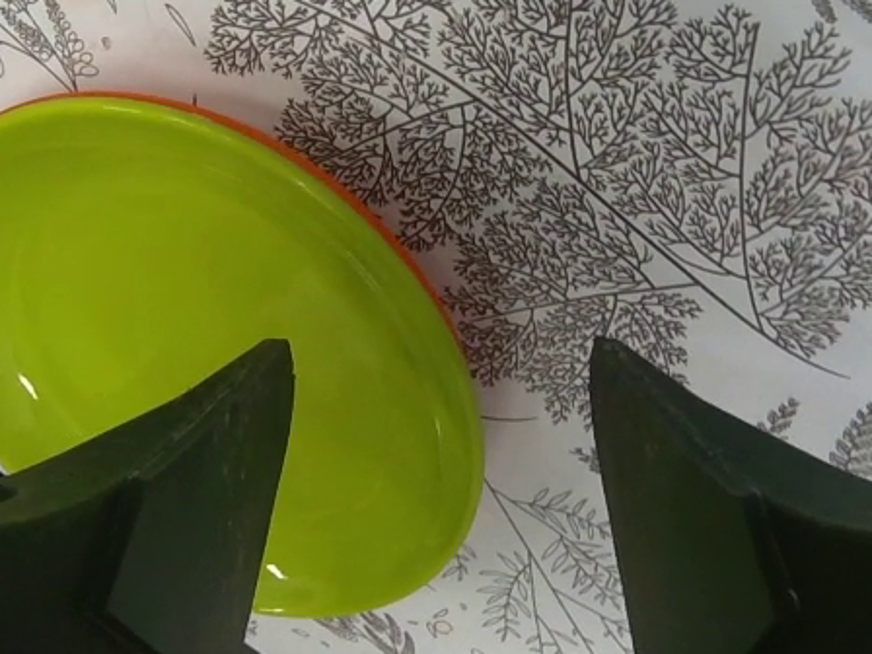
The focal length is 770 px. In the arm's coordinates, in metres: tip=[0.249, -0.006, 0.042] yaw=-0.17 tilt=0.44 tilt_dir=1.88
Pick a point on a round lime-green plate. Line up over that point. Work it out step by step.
Round lime-green plate: pixel (109, 244)
Where the gripper would land: (448, 330)
Gap right in the image ≈ -0.088 m
Gap up in the image ≈ 0.002 m
Image right, in the arm's axes = (cos(yaw), sin(yaw)) = (cos(-0.17), sin(-0.17)) = (0.986, -0.169)
Image up, in the arm's axes = (-sin(yaw), cos(yaw)) = (0.169, 0.986)
Move = gap right × image right + gap up × image up = -0.088 × (0.986, -0.169) + 0.002 × (0.169, 0.986) = (-0.086, 0.017) m
New position = tip + move = (0.249, -0.006) + (-0.086, 0.017) = (0.163, 0.011) m
Distance to move = √((-0.086)² + 0.017²) = 0.088 m
Lined up already (within 0.02 m)? 0.088 ≥ 0.02, so no
